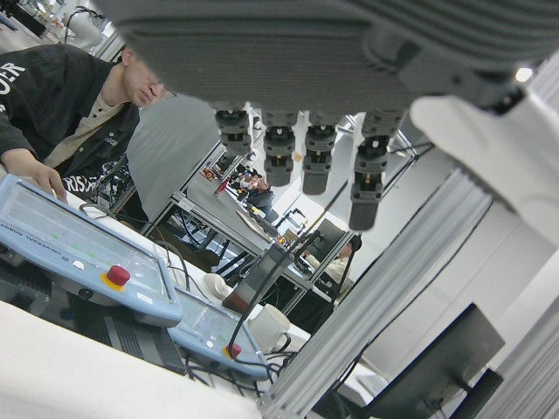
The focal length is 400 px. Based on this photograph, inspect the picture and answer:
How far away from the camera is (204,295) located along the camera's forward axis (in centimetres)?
104.1

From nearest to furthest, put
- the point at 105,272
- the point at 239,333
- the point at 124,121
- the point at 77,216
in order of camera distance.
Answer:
the point at 105,272, the point at 77,216, the point at 239,333, the point at 124,121

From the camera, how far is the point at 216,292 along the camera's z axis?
1.130m

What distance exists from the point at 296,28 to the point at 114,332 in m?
0.531

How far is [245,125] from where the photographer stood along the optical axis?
0.207 metres

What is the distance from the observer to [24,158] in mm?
854

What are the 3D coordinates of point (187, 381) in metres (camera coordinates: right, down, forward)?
(-0.116, 0.215, 0.500)

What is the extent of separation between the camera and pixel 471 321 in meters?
0.824

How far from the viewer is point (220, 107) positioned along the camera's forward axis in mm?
186

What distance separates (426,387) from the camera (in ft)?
2.942

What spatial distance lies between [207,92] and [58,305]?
0.512 meters

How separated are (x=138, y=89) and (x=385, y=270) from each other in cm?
103.2

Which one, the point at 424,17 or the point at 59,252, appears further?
the point at 59,252

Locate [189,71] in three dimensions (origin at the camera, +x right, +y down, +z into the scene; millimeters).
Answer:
(-19, -29, 85)

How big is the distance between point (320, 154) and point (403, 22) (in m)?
0.171

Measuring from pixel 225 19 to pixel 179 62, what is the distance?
15mm

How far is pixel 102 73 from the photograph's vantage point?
1.256 metres

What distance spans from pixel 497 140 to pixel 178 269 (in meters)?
1.014

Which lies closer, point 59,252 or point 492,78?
point 492,78

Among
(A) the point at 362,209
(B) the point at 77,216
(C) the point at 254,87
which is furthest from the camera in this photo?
(B) the point at 77,216

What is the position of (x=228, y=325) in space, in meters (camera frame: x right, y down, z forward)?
(-0.119, 0.267, 0.916)

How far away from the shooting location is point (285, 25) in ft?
0.243

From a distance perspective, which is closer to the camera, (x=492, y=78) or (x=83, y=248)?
(x=492, y=78)
